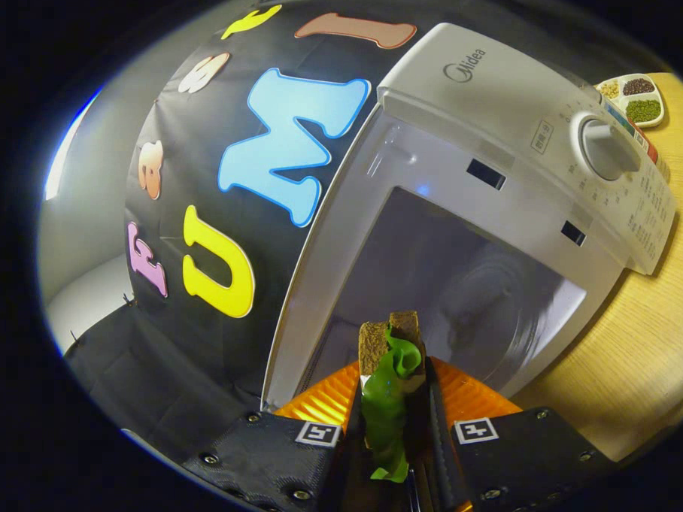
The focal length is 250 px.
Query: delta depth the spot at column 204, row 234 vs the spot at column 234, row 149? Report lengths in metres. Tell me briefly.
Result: 0.12 meters farther.
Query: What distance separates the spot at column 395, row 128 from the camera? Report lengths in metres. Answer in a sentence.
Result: That's 0.11 meters.
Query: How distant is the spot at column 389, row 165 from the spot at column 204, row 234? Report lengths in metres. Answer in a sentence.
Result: They're about 0.66 meters apart.
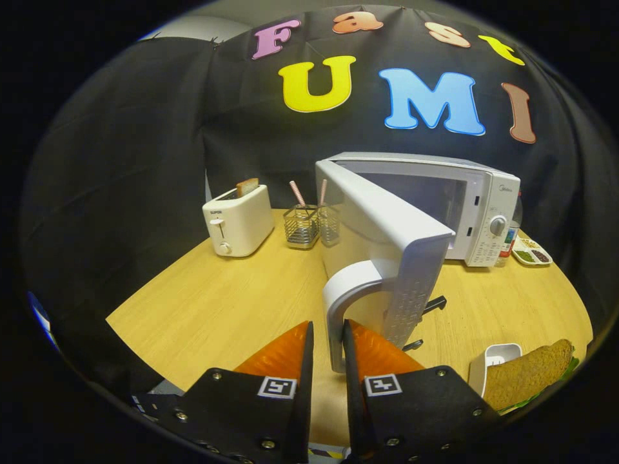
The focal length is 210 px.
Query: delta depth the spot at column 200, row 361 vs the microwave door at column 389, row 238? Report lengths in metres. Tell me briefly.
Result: 0.14 meters farther.
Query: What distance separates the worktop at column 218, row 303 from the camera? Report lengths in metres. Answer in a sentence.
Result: That's 0.38 meters.
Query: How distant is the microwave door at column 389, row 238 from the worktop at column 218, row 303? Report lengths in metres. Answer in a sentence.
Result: They're about 0.39 meters apart.
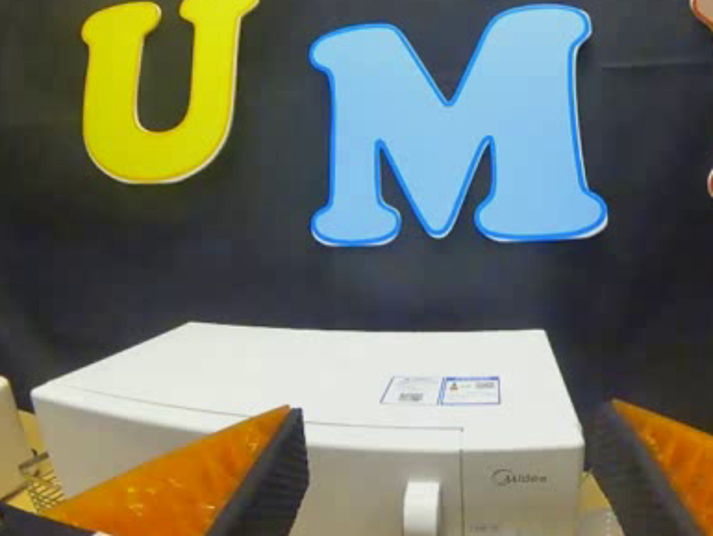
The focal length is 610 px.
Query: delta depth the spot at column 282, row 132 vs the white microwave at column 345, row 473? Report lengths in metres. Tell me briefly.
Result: 0.40 meters farther.
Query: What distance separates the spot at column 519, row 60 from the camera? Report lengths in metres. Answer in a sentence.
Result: That's 0.65 meters.
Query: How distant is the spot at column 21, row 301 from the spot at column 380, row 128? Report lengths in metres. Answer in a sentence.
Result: They're about 0.69 meters apart.
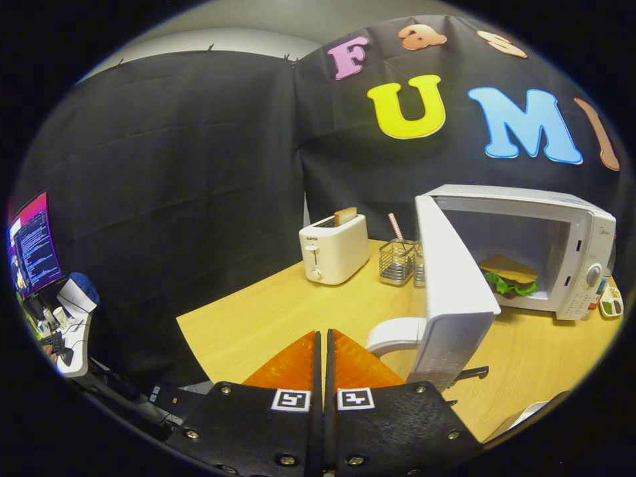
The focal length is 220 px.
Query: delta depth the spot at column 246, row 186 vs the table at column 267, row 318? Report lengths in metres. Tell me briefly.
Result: 0.45 meters farther.
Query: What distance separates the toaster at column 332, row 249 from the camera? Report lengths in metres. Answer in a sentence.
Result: That's 0.53 meters.
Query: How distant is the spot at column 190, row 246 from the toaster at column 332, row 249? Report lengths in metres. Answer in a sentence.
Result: They're about 0.61 meters apart.
